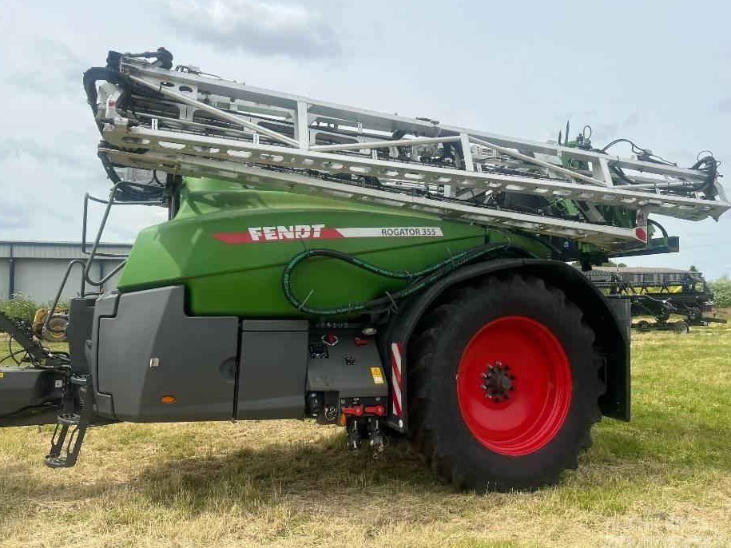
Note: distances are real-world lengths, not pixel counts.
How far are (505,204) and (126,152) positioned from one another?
284 cm

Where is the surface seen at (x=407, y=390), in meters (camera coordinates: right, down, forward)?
(0.27, 0.76, 4.17)

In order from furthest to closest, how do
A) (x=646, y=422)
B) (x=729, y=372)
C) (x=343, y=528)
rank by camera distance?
(x=729, y=372) → (x=646, y=422) → (x=343, y=528)

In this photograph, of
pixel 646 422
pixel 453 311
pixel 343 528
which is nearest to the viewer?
pixel 343 528

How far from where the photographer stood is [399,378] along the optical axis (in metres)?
4.09

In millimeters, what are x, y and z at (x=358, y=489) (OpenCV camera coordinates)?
(-50, 1463, 4330)

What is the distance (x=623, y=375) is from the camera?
481 cm

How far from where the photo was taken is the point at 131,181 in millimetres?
4623

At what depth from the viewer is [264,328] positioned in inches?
160

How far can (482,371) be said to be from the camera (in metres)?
4.54

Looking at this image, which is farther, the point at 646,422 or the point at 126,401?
the point at 646,422

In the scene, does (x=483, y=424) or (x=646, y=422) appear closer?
(x=483, y=424)

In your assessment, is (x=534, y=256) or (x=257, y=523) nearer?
(x=257, y=523)

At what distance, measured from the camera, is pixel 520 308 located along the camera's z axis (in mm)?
4430

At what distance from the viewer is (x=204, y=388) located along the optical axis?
3877mm

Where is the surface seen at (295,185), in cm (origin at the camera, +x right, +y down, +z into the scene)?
(-46, -58, 412)

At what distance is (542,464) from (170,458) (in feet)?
9.71

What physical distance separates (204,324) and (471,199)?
2429 millimetres

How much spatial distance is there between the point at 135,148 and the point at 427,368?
89.0 inches

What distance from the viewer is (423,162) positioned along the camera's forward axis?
4.68 metres

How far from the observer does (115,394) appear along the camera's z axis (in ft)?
12.8

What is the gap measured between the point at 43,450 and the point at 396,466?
3030 mm

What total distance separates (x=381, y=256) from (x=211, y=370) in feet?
4.57
